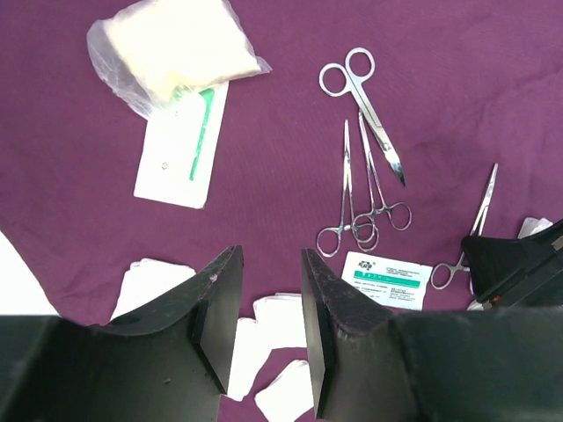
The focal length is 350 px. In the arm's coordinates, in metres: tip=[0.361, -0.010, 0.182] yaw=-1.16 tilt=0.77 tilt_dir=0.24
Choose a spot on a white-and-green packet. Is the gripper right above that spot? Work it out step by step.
White-and-green packet: at (179, 140)
Going straight down, the gripper lands at: (247, 209)
Error right in the picture ≈ -0.056 m
Error up in the picture ≈ 0.060 m
Picture right, in the arm's axes = (cos(yaw), sin(yaw)) = (cos(-1.16), sin(-1.16)) = (0.399, -0.917)
Picture up, in the arm's axes = (-sin(yaw), cos(yaw)) = (0.917, 0.399)
Move = error right × picture right + error up × picture up = -0.056 × (0.399, -0.917) + 0.060 × (0.917, 0.399) = (0.033, 0.075) m
Goal = tip + move = (0.361, -0.010) + (0.033, 0.075) = (0.394, 0.065) m
Length of the move = √(0.033² + 0.075²) = 0.082 m
Lined up (within 0.02 m)? 0.082 ≥ 0.02, so no
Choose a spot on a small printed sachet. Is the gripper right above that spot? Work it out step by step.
Small printed sachet: at (388, 280)
Going straight down, the gripper lands at: (247, 209)
Error right in the picture ≈ 0.140 m
Error up in the picture ≈ -0.075 m
Picture right, in the arm's axes = (cos(yaw), sin(yaw)) = (cos(-1.16), sin(-1.16)) = (0.399, -0.917)
Picture up, in the arm's axes = (-sin(yaw), cos(yaw)) = (0.917, 0.399)
Move = error right × picture right + error up × picture up = 0.140 × (0.399, -0.917) + (-0.075) × (0.917, 0.399) = (-0.013, -0.158) m
Goal = tip + move = (0.361, -0.010) + (-0.013, -0.158) = (0.348, -0.168) m
Length of the move = √((-0.013)² + (-0.158)²) = 0.159 m
Lined up (within 0.02 m)? 0.159 ≥ 0.02, so no
